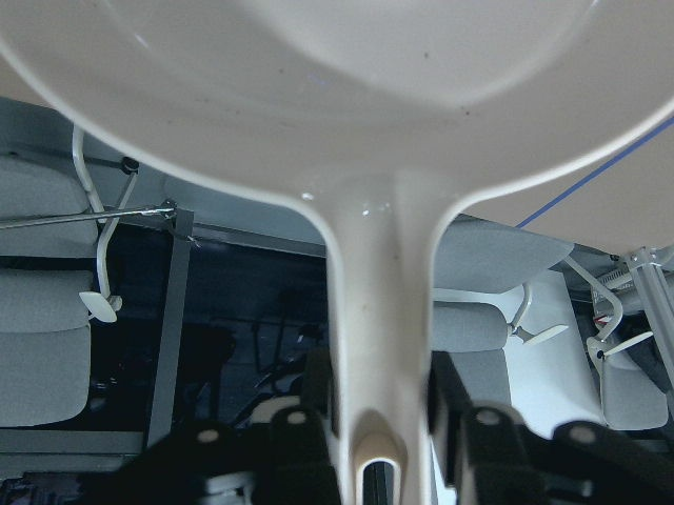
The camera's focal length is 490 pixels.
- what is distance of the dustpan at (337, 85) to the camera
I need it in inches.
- 7.2 inches
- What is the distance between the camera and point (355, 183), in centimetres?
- 15.0 centimetres
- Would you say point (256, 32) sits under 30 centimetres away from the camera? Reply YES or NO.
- YES
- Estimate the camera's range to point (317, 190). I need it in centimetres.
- 14.7 centimetres
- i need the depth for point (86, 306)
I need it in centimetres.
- 134.7 centimetres
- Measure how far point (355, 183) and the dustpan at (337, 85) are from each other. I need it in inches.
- 2.1 inches
